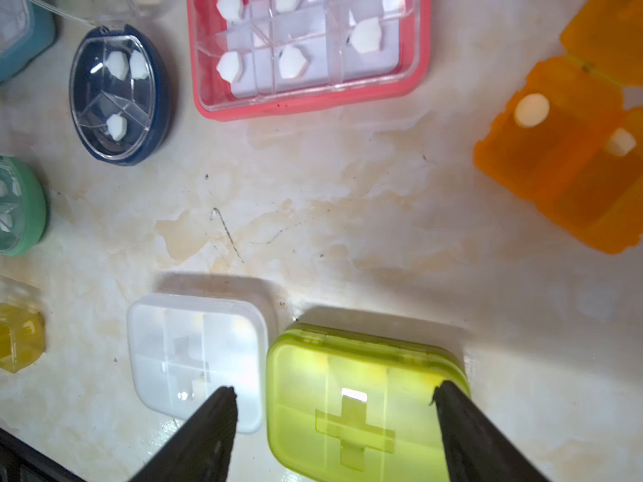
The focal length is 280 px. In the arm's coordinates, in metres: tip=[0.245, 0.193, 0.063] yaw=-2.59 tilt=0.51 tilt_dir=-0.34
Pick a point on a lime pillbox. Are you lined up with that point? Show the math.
Lime pillbox: at (362, 403)
Spot straight below the gripper: (366, 353)
Offset right in the image ≈ -0.001 m
Offset up in the image ≈ -0.022 m
Image right, in the arm's axes = (cos(yaw), sin(yaw)) = (cos(-2.59), sin(-2.59)) = (-0.852, -0.524)
Image up, in the arm's axes = (-sin(yaw), cos(yaw)) = (0.524, -0.852)
Move = offset right × image right + offset up × image up = -0.001 × (-0.852, -0.524) + (-0.022) × (0.524, -0.852) = (-0.011, 0.019) m
Goal = tip + move = (0.245, 0.193) + (-0.011, 0.019) = (0.234, 0.212) m
Distance to move = √((-0.011)² + 0.019²) = 0.022 m
Lined up (within 0.02 m)? 0.022 ≥ 0.02, so no
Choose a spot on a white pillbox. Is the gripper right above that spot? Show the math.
White pillbox: at (196, 352)
Spot straight below the gripper: (366, 353)
Offset right in the image ≈ -0.098 m
Offset up in the image ≈ -0.012 m
Image right, in the arm's axes = (cos(yaw), sin(yaw)) = (cos(-2.59), sin(-2.59)) = (-0.852, -0.524)
Image up, in the arm's axes = (-sin(yaw), cos(yaw)) = (0.524, -0.852)
Move = offset right × image right + offset up × image up = -0.098 × (-0.852, -0.524) + (-0.012) × (0.524, -0.852) = (0.077, 0.062) m
Goal = tip + move = (0.245, 0.193) + (0.077, 0.062) = (0.322, 0.255) m
Distance to move = √(0.077² + 0.062²) = 0.099 m
Lined up (within 0.02 m)? 0.099 ≥ 0.02, so no
